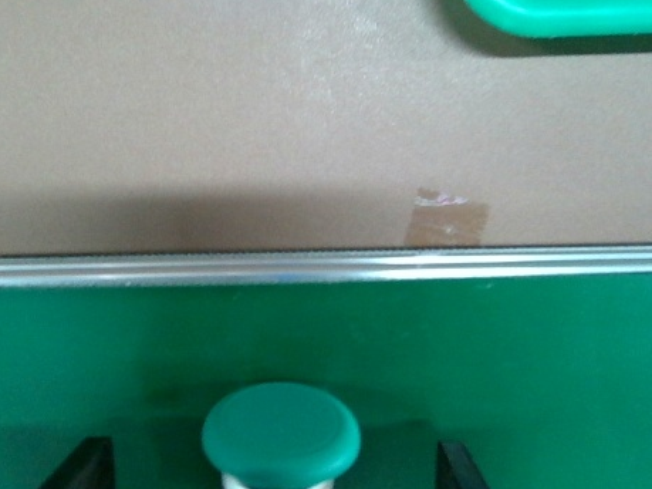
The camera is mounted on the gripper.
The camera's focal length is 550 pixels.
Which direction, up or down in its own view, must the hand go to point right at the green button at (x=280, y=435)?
up
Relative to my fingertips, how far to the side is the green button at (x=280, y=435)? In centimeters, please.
right 0.2 cm
